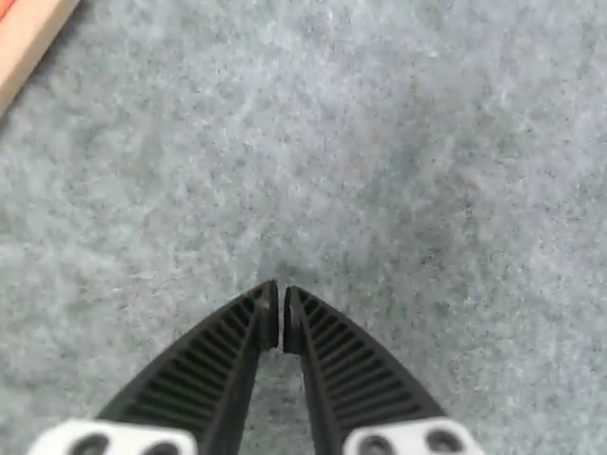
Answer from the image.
[request] I'd like the distance from the camera to the spot at pixel (254, 274). Use inches. Reply in plain English.
[reply] That's 5.4 in.
[request] What's the camera depth reading for the spot at pixel (368, 81) in inches? Reply in plain English.
[reply] Roughly 6.1 in from the viewpoint.
[request] whats closer to the camera the spot at pixel (88, 373) or the spot at pixel (359, 144)
Reply in plain English.
[reply] The spot at pixel (88, 373) is closer to the camera.
[request] How far away from the viewer does the spot at pixel (157, 32) sit in inches? Reply in plain English.
[reply] The camera is 5.5 in from the spot at pixel (157, 32).
